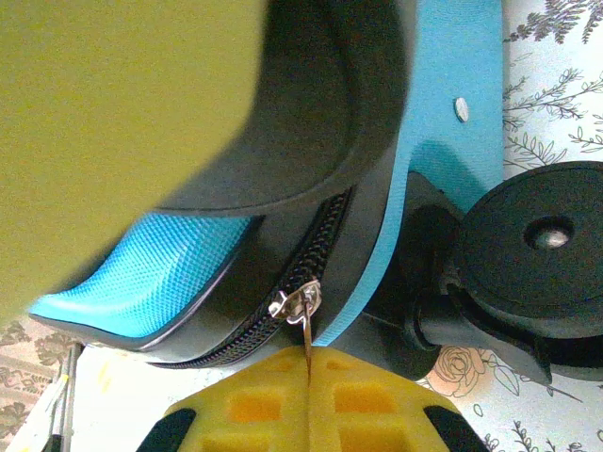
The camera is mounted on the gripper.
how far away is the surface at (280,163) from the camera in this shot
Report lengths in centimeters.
I'd say 5.6 centimetres.
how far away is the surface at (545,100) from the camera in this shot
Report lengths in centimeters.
I'd say 18.4 centimetres.
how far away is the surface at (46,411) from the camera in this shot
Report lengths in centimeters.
I'd say 57.1 centimetres.
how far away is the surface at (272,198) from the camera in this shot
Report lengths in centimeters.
I'd say 6.1 centimetres.
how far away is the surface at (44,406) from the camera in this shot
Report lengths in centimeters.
I'd say 59.2 centimetres.
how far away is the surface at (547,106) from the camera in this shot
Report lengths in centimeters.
I'd say 18.1 centimetres.
